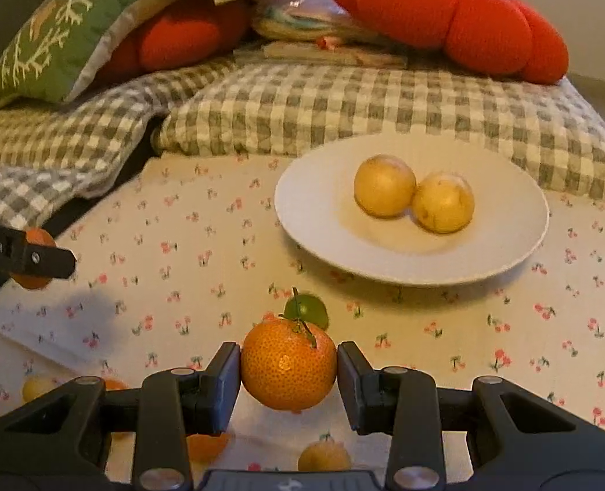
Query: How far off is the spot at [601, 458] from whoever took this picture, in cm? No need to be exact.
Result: Close to 5 cm.
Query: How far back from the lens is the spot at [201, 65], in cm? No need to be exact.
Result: Depth: 65 cm.
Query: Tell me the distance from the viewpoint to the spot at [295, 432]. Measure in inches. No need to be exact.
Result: Somewhere near 9 in.
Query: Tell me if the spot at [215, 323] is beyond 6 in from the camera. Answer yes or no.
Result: yes
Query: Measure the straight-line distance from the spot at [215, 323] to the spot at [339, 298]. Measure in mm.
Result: Looks like 88 mm.
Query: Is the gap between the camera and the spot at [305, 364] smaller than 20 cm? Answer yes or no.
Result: yes
